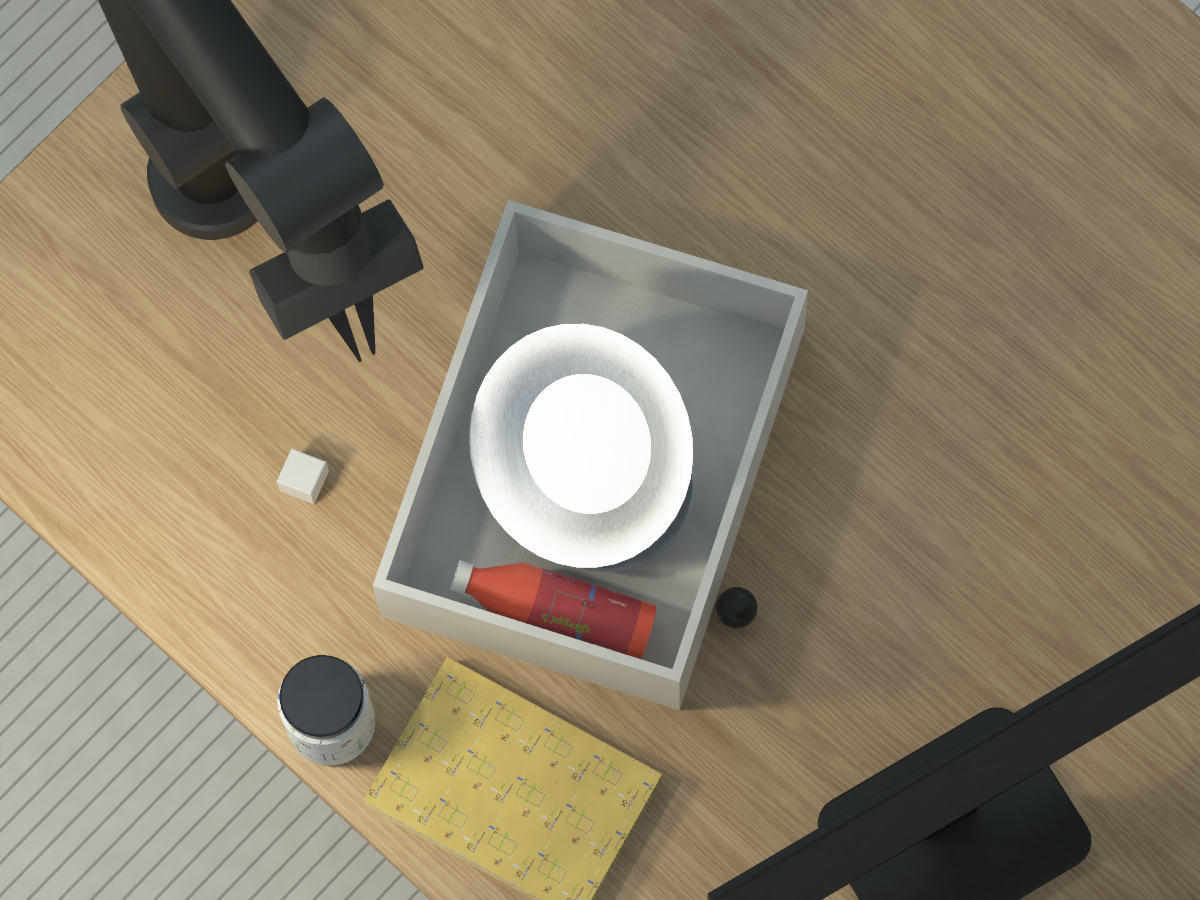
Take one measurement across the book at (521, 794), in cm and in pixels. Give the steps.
True size ≈ 23.4 cm
Opposite edges: (405, 730), (621, 849)
Apparent size = sqrt((621 - 405)^2 + (849 - 730)^2) = 247 px
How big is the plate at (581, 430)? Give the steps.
True size ≈ 22.9 cm
Opposite edges: (581, 324), (581, 566)
Apparent size = 566 - 324 = 242 px
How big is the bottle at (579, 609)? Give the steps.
True size ≈ 19.0 cm
Opposite edges: (456, 571), (649, 631)
Apparent size = sqrt((649 - 456)^2 + (631 - 571)^2) = 202 px
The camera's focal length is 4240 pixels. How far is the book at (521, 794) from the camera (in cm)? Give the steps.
Distance = focal length * true size / apparent size = 4240 * 23.4 / 247 = 401.7 cm
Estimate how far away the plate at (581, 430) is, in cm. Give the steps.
Distance = focal length * true size / apparent size = 4240 * 22.9 / 242 = 401.2 cm
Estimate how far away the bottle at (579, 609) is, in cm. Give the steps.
Distance = focal length * true size / apparent size = 4240 * 19.0 / 202 = 398.8 cm
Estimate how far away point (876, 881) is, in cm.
397.0
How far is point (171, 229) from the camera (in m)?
4.174
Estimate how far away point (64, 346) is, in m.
4.142
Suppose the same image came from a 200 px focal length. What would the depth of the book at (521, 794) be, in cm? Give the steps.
Distance = focal length * true size / apparent size = 200 * 23.4 / 247 = 18.9 cm
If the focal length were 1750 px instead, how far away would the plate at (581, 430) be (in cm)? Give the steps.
Distance = focal length * true size / apparent size = 1750 * 22.9 / 242 = 165.6 cm
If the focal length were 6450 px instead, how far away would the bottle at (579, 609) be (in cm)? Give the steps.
Distance = focal length * true size / apparent size = 6450 * 19.0 / 202 = 606.7 cm
